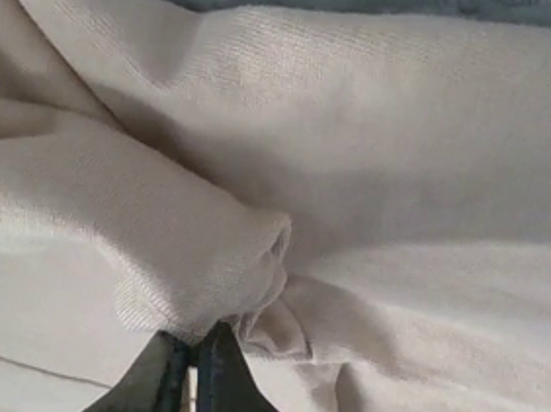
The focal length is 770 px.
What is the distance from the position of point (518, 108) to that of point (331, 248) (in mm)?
56

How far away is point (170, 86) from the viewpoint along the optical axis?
134mm

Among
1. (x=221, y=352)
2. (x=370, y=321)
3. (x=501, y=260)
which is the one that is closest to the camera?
(x=221, y=352)

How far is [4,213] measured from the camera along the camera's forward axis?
0.134 m

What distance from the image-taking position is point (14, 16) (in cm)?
14.3

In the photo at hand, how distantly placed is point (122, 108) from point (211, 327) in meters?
0.046

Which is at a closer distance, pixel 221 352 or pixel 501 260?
pixel 221 352

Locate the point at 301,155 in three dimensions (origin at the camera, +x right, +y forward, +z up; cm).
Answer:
(0.5, 14.2, 0.9)

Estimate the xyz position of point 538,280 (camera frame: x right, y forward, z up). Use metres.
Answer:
(0.048, 0.143, -0.014)

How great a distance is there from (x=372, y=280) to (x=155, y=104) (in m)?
0.059

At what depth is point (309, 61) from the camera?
0.121 m

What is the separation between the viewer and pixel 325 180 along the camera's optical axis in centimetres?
14.6

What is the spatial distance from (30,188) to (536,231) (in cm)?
8.8

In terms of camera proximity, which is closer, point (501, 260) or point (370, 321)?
point (501, 260)

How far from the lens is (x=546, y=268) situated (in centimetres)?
14.0

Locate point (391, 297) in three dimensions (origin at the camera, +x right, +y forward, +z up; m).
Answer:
(0.024, 0.163, -0.019)

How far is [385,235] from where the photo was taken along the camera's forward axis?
15.1cm

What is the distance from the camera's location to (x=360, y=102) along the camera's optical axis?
0.409ft

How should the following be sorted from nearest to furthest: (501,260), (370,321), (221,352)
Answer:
(221,352), (501,260), (370,321)

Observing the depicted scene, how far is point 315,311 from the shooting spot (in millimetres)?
178

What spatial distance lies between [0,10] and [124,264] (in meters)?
0.053

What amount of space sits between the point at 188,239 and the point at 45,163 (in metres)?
0.029

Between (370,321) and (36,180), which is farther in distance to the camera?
(370,321)
